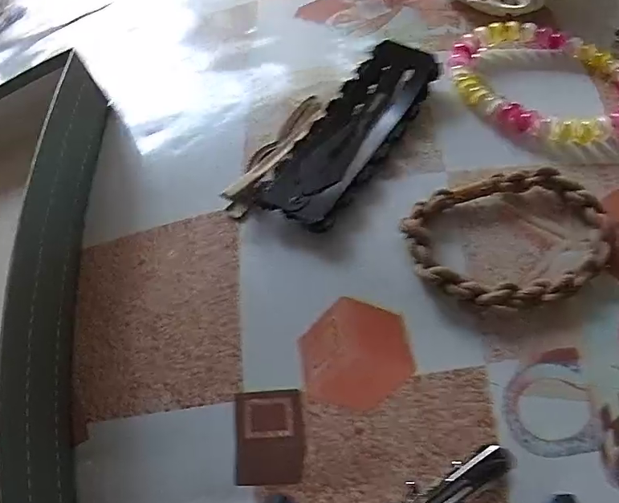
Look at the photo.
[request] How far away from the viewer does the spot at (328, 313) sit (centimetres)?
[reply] Its depth is about 14 cm.
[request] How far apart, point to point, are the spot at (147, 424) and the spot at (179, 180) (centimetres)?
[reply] Looks like 8 cm.
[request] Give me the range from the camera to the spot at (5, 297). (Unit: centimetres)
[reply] Maybe 12 cm.
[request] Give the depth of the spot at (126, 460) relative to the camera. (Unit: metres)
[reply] I'd estimate 0.13 m.
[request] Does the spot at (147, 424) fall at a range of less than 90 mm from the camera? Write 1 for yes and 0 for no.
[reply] 0
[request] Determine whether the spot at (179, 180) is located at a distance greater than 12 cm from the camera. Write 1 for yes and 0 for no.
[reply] 1
